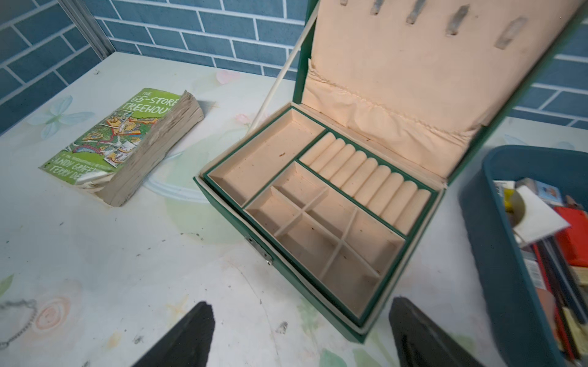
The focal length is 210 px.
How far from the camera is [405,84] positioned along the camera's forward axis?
0.23 metres

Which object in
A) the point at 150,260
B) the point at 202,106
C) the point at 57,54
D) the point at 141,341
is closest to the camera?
the point at 141,341

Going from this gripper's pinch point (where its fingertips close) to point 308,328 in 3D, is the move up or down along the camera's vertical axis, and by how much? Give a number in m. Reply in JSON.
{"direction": "down", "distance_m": 0.086}

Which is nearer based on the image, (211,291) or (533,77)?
(533,77)

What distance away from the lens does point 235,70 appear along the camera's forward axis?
49.5cm

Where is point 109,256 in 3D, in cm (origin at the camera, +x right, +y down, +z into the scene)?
(-23.8, 7.8, 26.1)

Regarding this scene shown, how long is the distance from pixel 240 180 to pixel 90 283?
0.692 feet

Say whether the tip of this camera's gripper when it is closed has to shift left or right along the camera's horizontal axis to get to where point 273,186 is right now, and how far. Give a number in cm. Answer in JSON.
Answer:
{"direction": "left", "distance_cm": 2.7}

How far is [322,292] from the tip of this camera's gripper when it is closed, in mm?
97

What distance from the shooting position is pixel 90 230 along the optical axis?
0.919 ft

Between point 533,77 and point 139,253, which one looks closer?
point 533,77

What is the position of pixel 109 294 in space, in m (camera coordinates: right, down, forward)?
(-0.218, 0.112, 0.239)

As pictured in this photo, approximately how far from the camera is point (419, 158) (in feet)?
0.82

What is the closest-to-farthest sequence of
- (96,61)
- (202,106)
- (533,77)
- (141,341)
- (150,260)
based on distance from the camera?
(533,77), (141,341), (150,260), (202,106), (96,61)

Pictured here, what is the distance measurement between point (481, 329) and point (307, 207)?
0.710 ft

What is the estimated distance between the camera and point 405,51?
0.723 feet

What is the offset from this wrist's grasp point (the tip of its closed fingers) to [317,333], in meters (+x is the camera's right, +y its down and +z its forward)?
(0.021, 0.089, 0.121)

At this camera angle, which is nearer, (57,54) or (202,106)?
(202,106)

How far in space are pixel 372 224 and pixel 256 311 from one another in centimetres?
15.4

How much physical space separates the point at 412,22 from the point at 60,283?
480 millimetres

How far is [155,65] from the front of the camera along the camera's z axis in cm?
49.7

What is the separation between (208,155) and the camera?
1.123 feet

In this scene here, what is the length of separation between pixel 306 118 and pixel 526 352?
0.31m

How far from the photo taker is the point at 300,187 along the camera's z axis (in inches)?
9.87

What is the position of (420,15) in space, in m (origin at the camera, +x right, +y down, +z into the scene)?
(0.122, -0.161, 0.203)

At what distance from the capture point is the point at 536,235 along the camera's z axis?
0.691ft

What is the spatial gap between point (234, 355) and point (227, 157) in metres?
0.20
